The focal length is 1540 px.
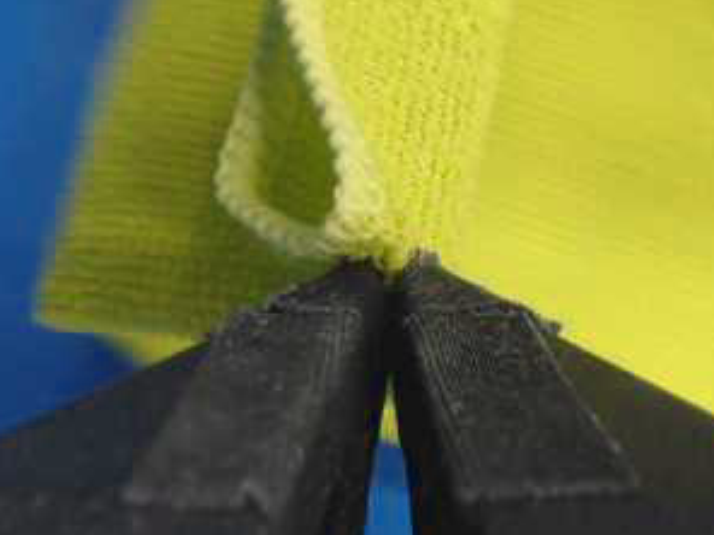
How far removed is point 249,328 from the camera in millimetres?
119

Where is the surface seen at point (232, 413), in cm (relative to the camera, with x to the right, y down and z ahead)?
(-0.8, 0.9, 9.6)

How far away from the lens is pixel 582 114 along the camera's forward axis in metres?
0.19

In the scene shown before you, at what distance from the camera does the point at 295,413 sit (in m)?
0.10

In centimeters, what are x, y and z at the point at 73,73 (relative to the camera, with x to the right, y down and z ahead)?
(-3.5, -2.4, 19.2)

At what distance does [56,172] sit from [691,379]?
80 mm

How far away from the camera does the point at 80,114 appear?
190 mm

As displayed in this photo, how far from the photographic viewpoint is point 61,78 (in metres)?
0.19

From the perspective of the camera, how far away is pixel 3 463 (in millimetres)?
85

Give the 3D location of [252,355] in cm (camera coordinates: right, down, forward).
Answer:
(-0.8, 0.6, 11.1)

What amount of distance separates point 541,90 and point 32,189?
0.06 meters

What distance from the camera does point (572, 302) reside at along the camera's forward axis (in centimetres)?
18.3

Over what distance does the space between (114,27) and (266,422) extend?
0.11 m

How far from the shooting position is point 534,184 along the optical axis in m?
0.19

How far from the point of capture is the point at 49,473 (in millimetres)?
83
